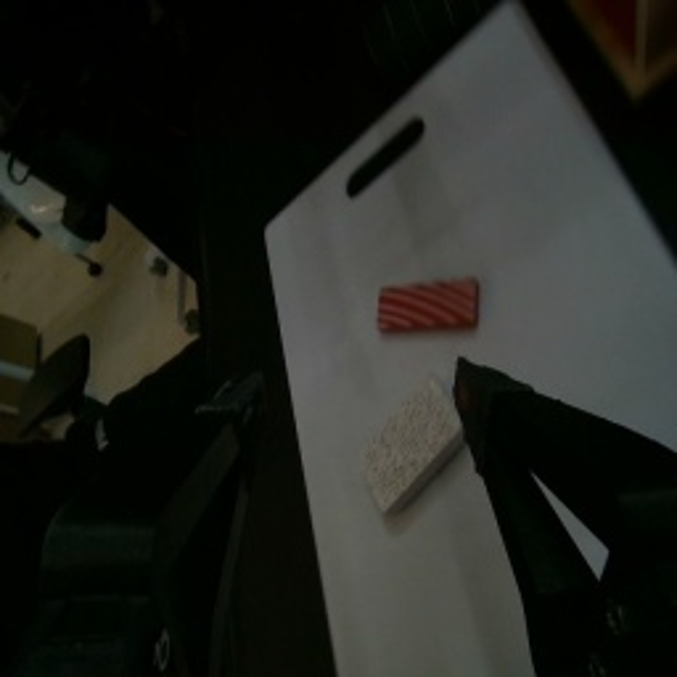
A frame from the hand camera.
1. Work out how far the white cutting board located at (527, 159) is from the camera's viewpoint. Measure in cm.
Estimated at 28.1cm.
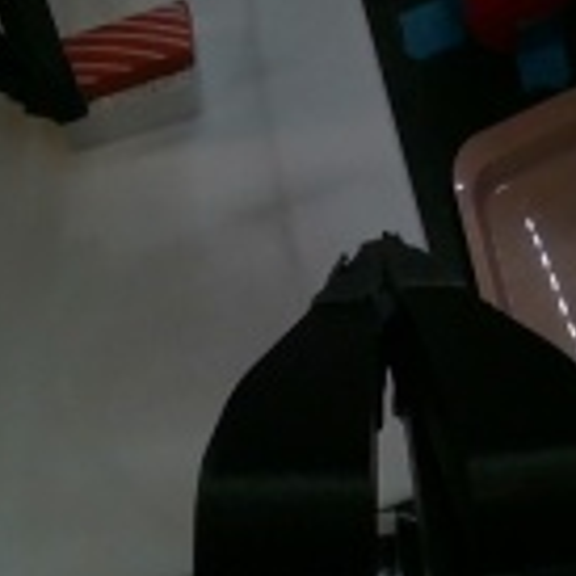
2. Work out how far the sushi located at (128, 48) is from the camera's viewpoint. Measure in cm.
Estimated at 30.5cm.
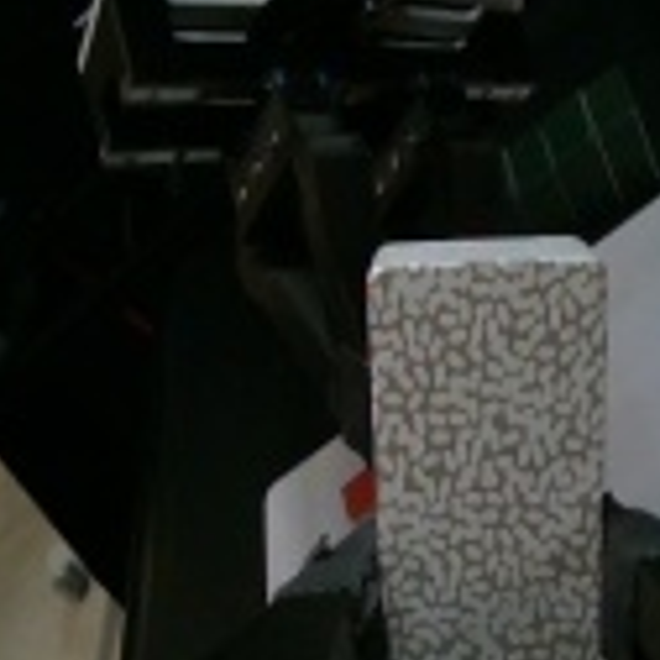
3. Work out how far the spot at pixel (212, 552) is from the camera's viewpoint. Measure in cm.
Estimated at 47.6cm.
